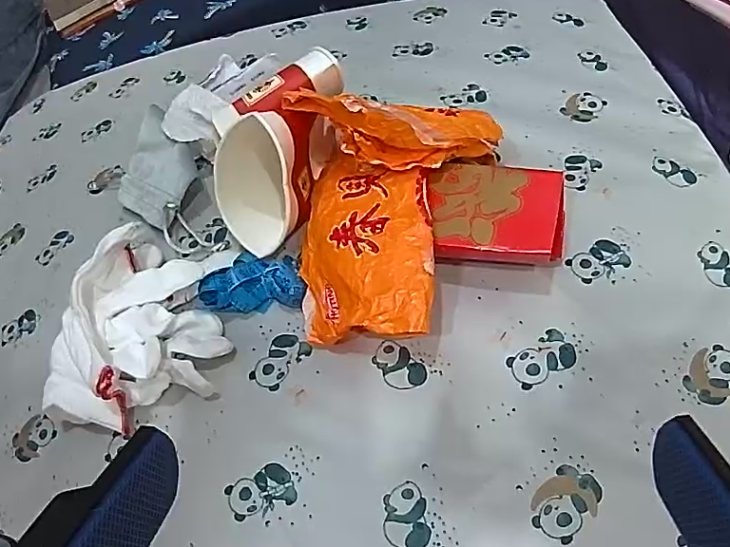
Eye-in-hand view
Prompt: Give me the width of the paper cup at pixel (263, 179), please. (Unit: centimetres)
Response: Approximately 5.7 cm.

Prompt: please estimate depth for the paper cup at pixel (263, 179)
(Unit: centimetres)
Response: Approximately 31.9 cm.

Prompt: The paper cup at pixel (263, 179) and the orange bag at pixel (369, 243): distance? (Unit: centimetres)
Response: Approximately 7.4 cm.

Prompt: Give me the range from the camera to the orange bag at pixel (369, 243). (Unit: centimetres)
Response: Approximately 29.7 cm.

